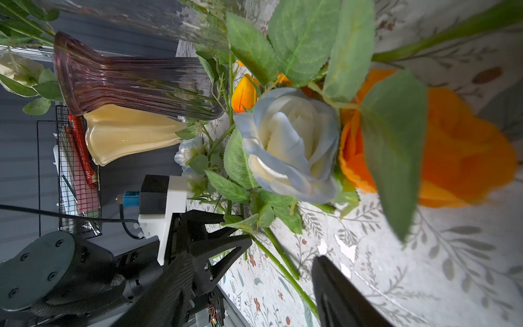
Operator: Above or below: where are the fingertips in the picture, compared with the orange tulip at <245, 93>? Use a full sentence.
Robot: In the picture, the fingertips are below the orange tulip at <245, 93>.
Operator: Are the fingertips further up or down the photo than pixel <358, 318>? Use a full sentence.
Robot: The fingertips are further up in the photo.
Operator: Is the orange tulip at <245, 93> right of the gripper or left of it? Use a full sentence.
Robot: In the photo, the orange tulip at <245, 93> is found to the left of the gripper.
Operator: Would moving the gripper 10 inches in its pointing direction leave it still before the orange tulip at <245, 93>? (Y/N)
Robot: N
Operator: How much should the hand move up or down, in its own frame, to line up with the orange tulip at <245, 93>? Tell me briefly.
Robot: Move 2.2 inches up.
